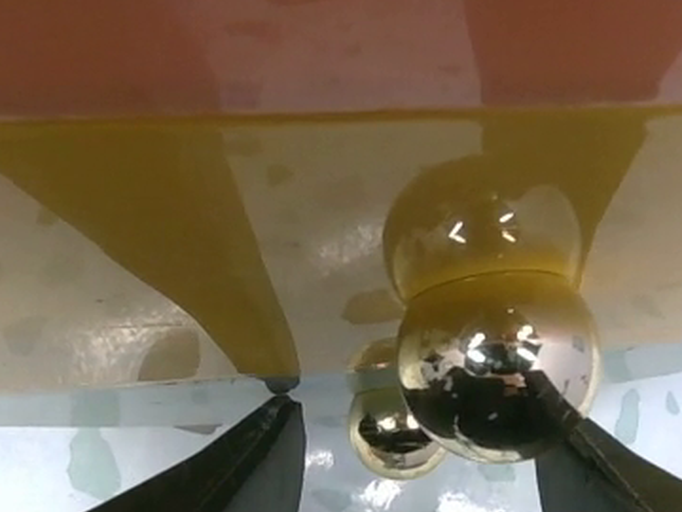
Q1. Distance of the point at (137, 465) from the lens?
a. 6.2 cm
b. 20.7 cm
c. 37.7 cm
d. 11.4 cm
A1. b.

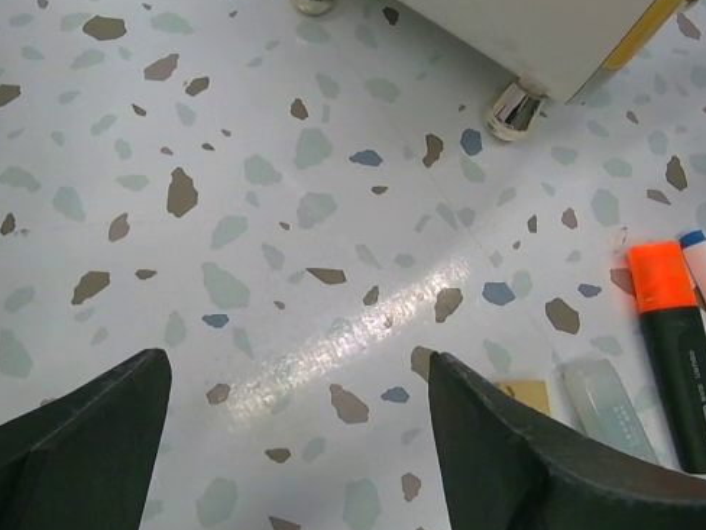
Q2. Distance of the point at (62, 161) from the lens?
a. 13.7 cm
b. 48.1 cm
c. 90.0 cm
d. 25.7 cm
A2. d.

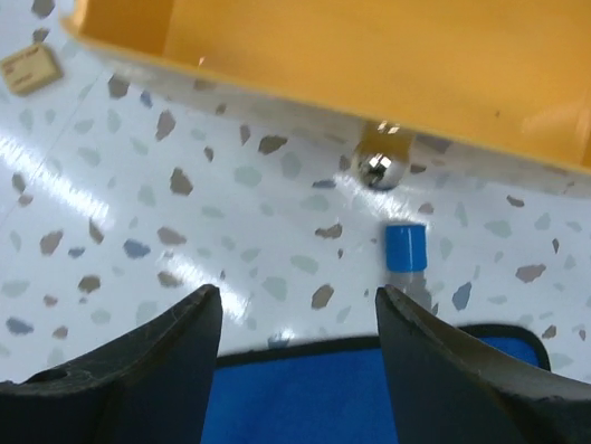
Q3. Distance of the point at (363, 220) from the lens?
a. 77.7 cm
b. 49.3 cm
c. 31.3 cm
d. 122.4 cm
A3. c.

